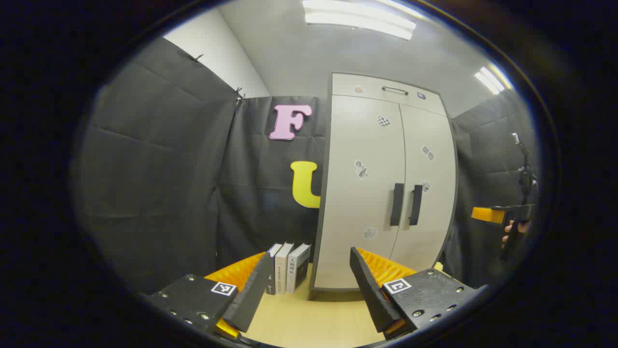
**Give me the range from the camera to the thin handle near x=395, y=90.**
Around 50.4 cm.

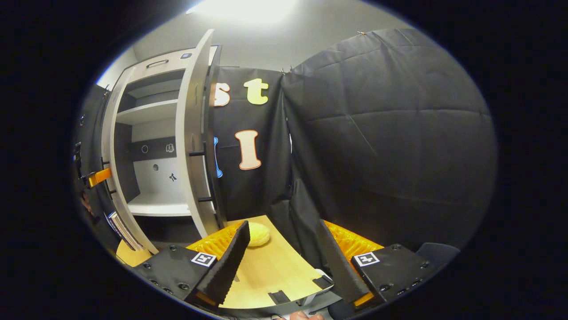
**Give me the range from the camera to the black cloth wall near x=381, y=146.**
Around 47.2 cm.

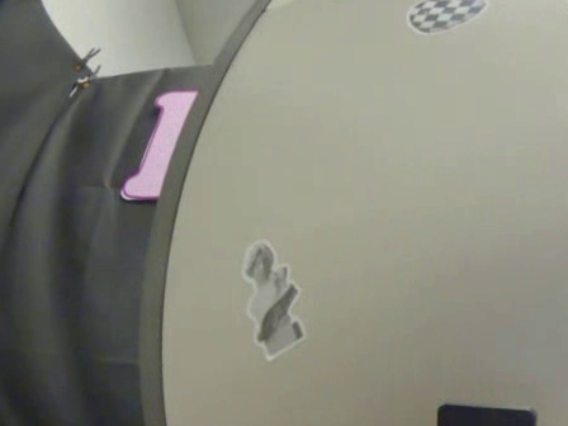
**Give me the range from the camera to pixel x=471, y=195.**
Around 19.6 cm.

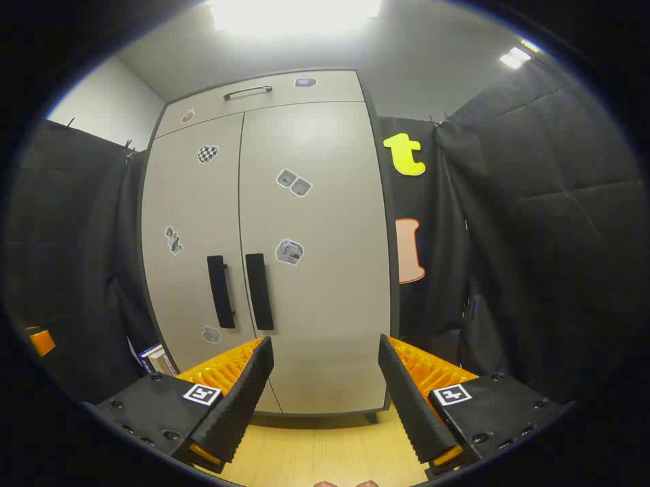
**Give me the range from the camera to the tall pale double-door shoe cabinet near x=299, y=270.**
Around 35.0 cm.

